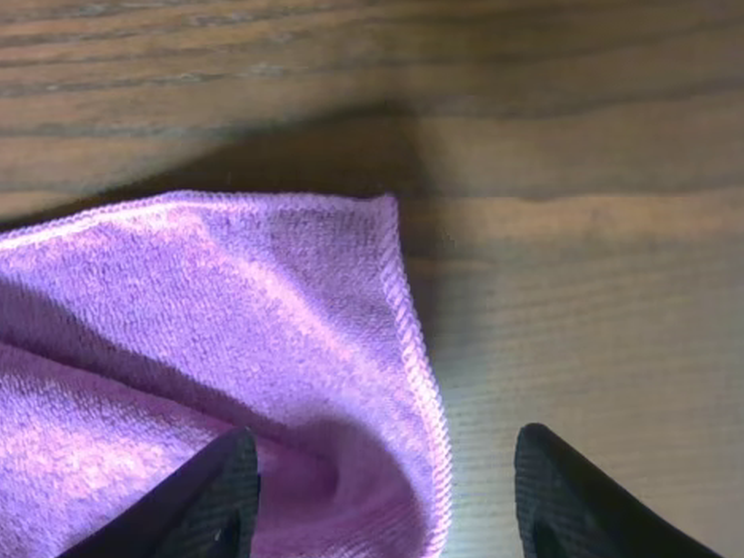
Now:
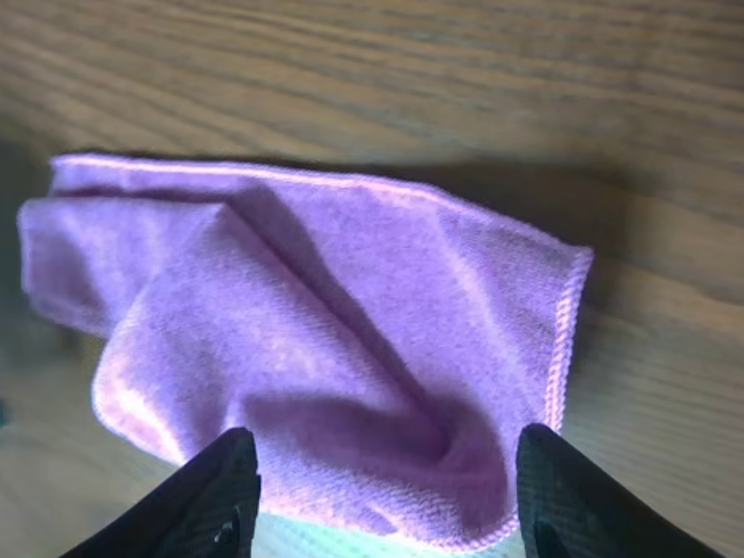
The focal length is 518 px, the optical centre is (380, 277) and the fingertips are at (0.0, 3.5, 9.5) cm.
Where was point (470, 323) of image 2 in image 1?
[301, 332]
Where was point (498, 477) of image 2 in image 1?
[401, 489]
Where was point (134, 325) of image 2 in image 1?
out of view
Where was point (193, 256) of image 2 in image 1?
out of view
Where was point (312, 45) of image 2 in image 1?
out of view
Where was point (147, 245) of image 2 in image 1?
out of view
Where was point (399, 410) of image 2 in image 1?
[266, 463]
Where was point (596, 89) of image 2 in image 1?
[330, 15]
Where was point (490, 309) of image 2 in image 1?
[310, 310]
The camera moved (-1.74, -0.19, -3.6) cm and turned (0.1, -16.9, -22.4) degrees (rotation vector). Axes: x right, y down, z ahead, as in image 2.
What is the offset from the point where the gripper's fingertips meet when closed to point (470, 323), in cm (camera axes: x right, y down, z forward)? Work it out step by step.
In image 1: (301, 332)
Lens distortion: small
Without the rotation = (301, 332) rotated by (-0.1, 16.9, 22.4) degrees = (436, 328)
Disparity in x = 436 - 470 = -34 px
Pixels from centre = 436 - 380 = 56 px
Depth = (focal length × move right - pixels from centre × move ahead) / disparity = (518 × (-1.74) - 56 × (-3.6)) / (-34) = (-901.32 - (-201.6)) / (-34) = -699.72 / (-34) = 20.6 cm
Right of the camera = (x - centre x) × depth / focal length = (470 - 380) × 20.6 / 518 = 3.6 cm
Down from the camera = (y - centre y) × depth / focal length = (323 - 277) × 20.6 / 518 = 1.8 cm
Offset = (right, down, depth) - fingertips = (3.6, 1.8, 20.6) - (0.0, 3.5, 9.5) = (3.6, -1.7, 11.1) cm
Between the fingers? no
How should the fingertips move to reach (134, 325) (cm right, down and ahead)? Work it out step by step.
In image 1: out of view, so can't triangulate
Depth by eye ≈ 23.2 cm
Right of the camera = (x - centre x) × depth / focal length = (134 - 380) × 23.2 / 518 = -11.0 cm
Down from the camera = (y - centre y) × depth / focal length = (325 - 277) × 23.2 / 518 = 2.1 cm
Offset = (right, down, depth) - fingertips = (-11.0, 2.1, 23.2) - (0.0, 3.5, 9.5) = (-11.0, -1.4, 13.7) cm
Between the fingers? no
